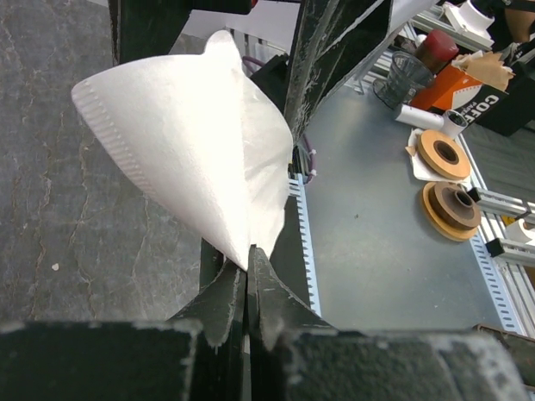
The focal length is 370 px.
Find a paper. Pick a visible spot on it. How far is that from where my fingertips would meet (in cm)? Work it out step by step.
Where the fingertips would meet: pixel (247, 254), depth ~ 14.9 cm
Paper: pixel (186, 124), depth ~ 11.8 cm
Forward = object depth - fingertip depth = 11.8 - 14.9 = -3.1 cm
Right of the fingertips ~ -1.9 cm
Down from the fingertips ~ -4.5 cm
Total distance = sqrt(forward**2 + right**2 + down**2) = sqrt((-3.1)**2 + (-1.9)**2 + (-4.5)**2) = 5.8 cm
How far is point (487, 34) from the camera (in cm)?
115.9
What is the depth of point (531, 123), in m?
3.235
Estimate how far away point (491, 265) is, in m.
0.651
